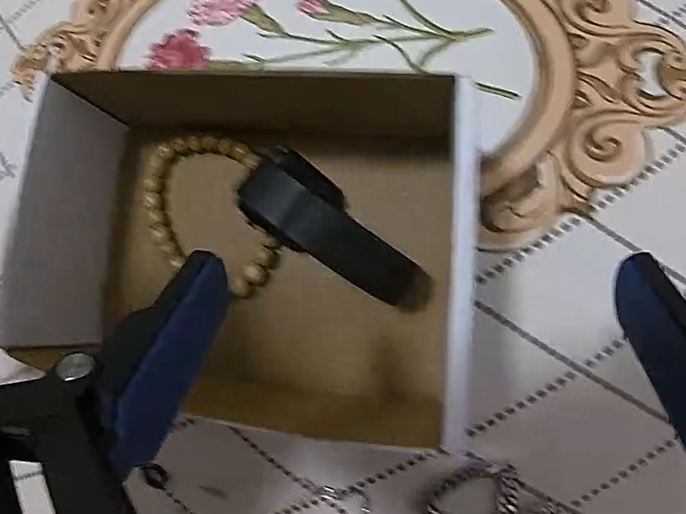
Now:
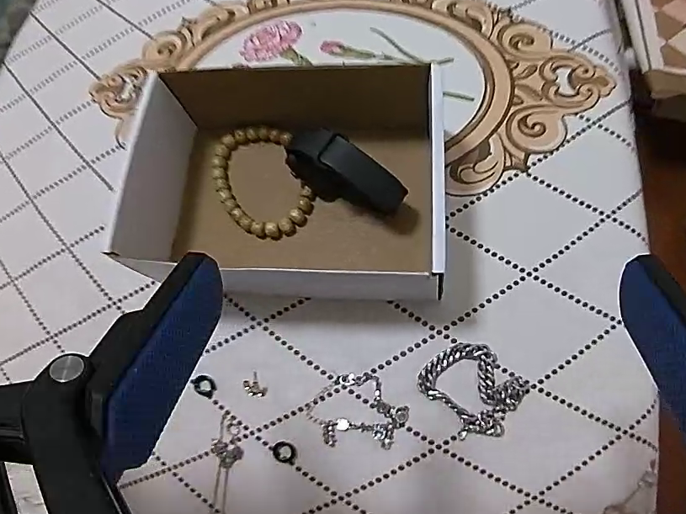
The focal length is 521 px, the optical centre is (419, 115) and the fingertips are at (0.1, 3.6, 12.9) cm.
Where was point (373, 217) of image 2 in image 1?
[362, 291]
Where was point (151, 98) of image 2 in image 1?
[42, 112]
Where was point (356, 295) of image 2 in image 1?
[341, 396]
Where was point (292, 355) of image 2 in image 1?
[260, 457]
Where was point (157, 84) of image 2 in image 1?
[52, 88]
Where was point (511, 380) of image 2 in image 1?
[536, 501]
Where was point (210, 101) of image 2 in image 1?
[139, 96]
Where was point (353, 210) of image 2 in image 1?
[334, 276]
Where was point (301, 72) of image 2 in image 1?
[257, 78]
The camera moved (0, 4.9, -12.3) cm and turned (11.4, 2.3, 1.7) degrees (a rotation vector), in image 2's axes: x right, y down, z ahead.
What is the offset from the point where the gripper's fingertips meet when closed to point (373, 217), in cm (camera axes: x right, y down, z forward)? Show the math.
In image 1: (362, 291)
Lens distortion: small
Without the rotation = (362, 291) rotated by (-11.4, -2.3, -1.7) degrees = (342, 420)
Disparity in y = 420 - 217 = 203 px
Pixels from centre = 420 - 115 = 305 px
Depth = (focal length * move down - pixels from centre * move ahead) / disparity = (521 * 4.9 - 305 * (-12.3)) / 203 = (2552.9 - (-3751.5)) / 203 = 6304.4 / 203 = 31.1 cm
Right of the camera = (x - centre x) * depth / focal length = (373 - 419) * 31.1 / 521 = -2.7 cm
Down from the camera = (y - centre y) * depth / focal length = (217 - 115) * 31.1 / 521 = 6.1 cm
From the fingertips = (right, down, depth) - fingertips = (-2.7, 6.1, 31.1) - (0.1, 3.6, 12.9) = (-2.8, 2.5, 18.2) cm
Between the fingers? no
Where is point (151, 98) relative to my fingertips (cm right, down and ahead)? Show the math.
In image 1: (42, 112)
Lens distortion: too large to triangulate
Depth: about 28.9 cm
Right of the camera: about -16.5 cm
Down from the camera: about -1.0 cm
From the fingertips = (right, down, depth) - fingertips = (-16.5, -1.0, 28.9) - (0.1, 3.6, 12.9) = (-16.6, -4.6, 16.0) cm
Between the fingers? no
